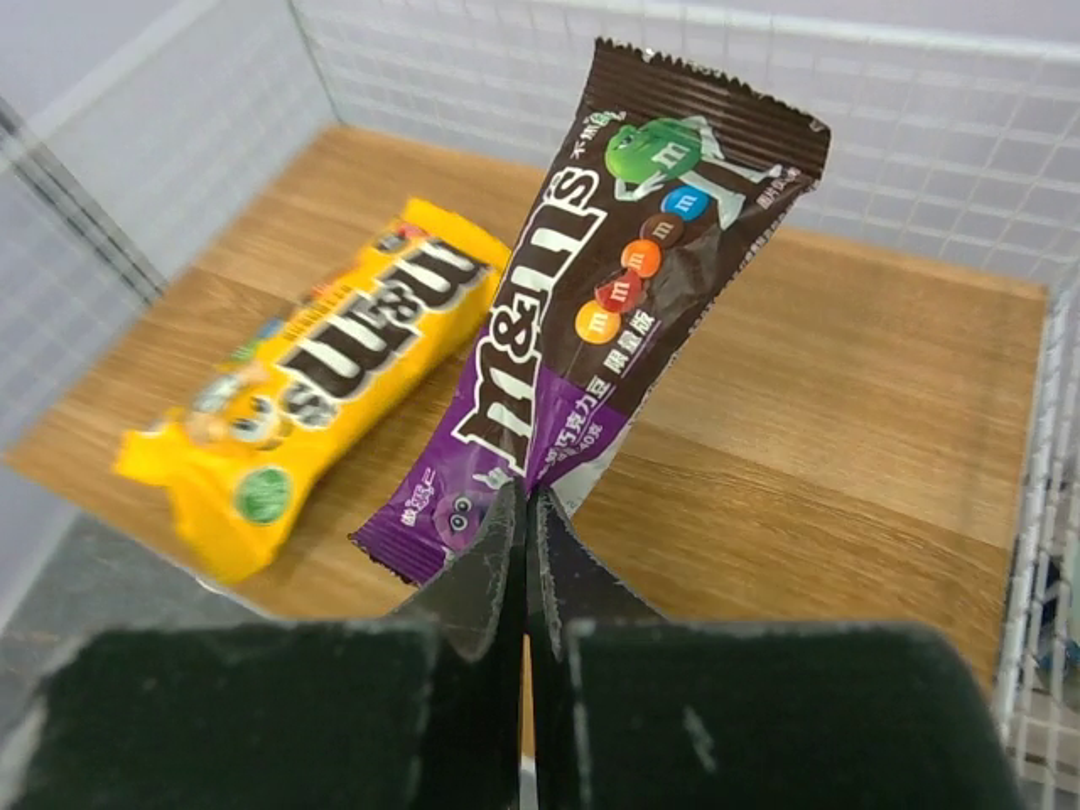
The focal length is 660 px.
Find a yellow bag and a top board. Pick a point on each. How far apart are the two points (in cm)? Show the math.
Yellow bag: pixel (323, 373), depth ≈ 19.1 cm
Top board: pixel (844, 424), depth ≈ 19.0 cm
Gap across the image ≈ 15.2 cm
Depth gap = 19.1 - 19.0 = 0.1 cm
Straight-line distance = √(gap across the image² + depth gap²) = √(15.2² + 0.1²) = 15.2 cm
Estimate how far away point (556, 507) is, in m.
0.127
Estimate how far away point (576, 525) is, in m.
0.184
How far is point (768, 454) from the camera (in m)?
0.188
